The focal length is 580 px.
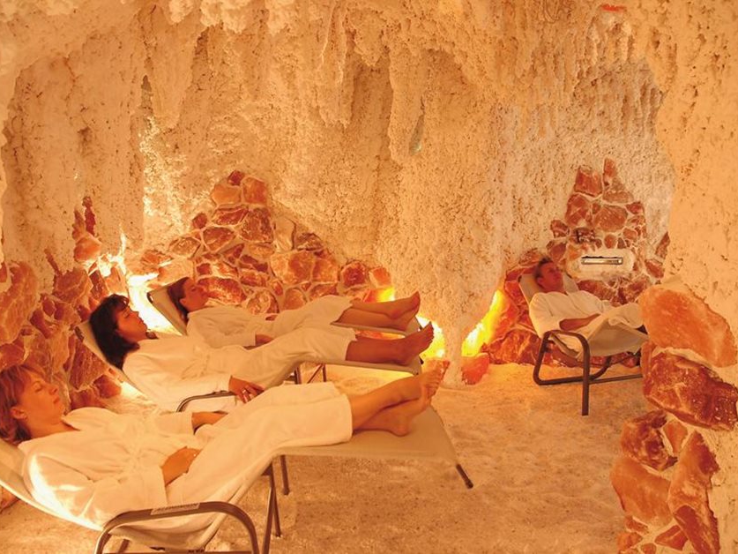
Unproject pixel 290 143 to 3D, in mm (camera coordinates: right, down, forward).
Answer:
(-557, -948, 4102)

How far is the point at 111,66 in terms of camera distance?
111 inches

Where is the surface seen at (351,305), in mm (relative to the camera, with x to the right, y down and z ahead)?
(-105, 171, 3446)

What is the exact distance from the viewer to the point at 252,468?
1716 millimetres

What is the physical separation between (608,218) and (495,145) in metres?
1.28

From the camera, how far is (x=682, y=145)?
4.88 feet

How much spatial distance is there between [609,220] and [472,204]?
128 cm

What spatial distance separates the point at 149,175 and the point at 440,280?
2159 mm

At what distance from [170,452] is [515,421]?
2097mm

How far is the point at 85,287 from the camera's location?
10.2 feet

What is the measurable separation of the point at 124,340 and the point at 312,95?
1983 millimetres

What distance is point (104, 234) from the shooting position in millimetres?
3125

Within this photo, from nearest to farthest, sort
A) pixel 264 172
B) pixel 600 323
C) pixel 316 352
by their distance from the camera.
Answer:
pixel 316 352 → pixel 600 323 → pixel 264 172

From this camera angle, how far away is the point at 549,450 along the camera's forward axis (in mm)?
2960

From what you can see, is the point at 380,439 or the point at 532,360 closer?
the point at 380,439

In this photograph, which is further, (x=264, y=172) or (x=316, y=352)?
(x=264, y=172)

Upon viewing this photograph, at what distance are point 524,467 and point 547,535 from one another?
55 centimetres

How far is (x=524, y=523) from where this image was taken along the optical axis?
2331mm

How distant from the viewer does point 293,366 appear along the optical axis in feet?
9.15

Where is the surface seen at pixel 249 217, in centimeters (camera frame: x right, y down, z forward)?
(-89, -44, 429)

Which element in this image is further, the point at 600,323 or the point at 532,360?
the point at 532,360

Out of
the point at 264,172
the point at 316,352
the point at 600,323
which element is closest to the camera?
the point at 316,352

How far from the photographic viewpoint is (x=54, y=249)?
278 cm
